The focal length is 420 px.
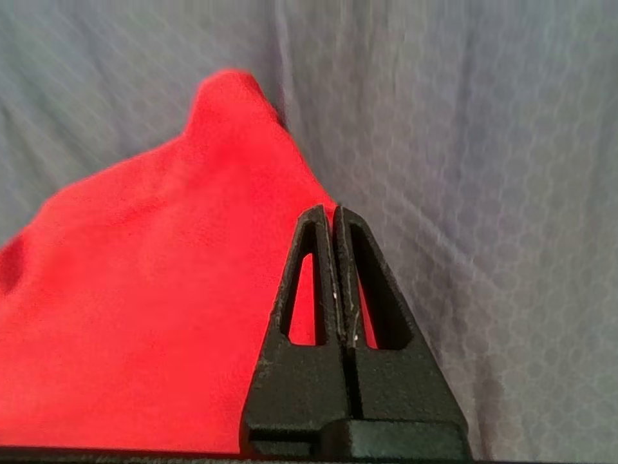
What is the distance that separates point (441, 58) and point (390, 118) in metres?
0.027

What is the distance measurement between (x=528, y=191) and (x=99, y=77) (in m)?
0.174

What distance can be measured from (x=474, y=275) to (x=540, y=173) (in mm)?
41

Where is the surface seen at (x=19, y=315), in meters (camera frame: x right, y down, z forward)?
(-0.128, 0.037, 0.178)

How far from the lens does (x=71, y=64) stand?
0.172 m

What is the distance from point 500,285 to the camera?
149 millimetres

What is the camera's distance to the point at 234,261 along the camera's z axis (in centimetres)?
16.2

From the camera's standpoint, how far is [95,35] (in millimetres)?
171

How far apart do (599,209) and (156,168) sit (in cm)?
16.2

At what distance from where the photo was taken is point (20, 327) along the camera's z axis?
0.588ft

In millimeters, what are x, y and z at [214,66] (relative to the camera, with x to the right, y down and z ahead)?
(-38, -66, 164)

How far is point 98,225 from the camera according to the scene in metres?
0.172

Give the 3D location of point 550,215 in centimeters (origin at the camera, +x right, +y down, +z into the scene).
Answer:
(8.2, -0.6, 14.4)

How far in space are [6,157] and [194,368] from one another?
12.6 centimetres

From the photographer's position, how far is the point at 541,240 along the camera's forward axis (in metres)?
0.145

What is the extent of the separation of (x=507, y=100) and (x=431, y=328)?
0.086 metres

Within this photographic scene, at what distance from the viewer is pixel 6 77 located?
178mm

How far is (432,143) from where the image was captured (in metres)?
0.152
